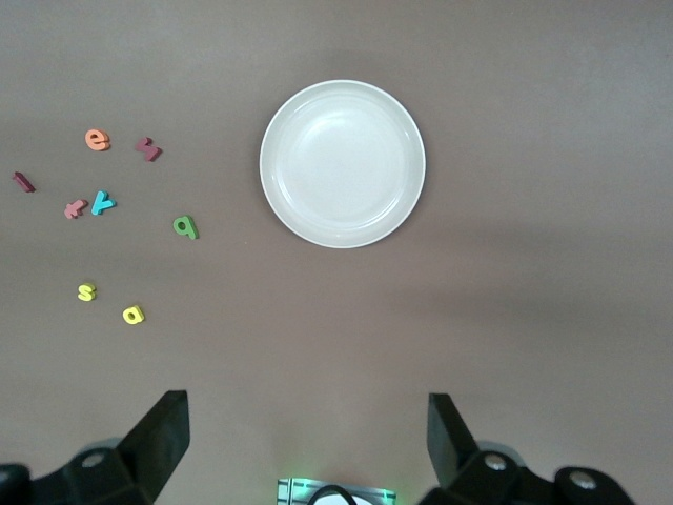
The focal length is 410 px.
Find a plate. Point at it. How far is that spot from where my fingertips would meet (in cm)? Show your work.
Where the fingertips would meet: at (312, 402), depth ~ 16.4 cm
Plate: at (342, 163), depth ~ 50.6 cm
Forward = object depth - fingertip depth = 50.6 - 16.4 = 34.2 cm
Right of the fingertips ~ 1.5 cm
Down from the fingertips ~ -17.2 cm
Total distance = sqrt(forward**2 + right**2 + down**2) = sqrt(34.2**2 + 1.5**2 + (-17.2)**2) = 38.3 cm
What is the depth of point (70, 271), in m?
0.580
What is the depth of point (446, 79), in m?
0.474
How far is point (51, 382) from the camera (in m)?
0.643
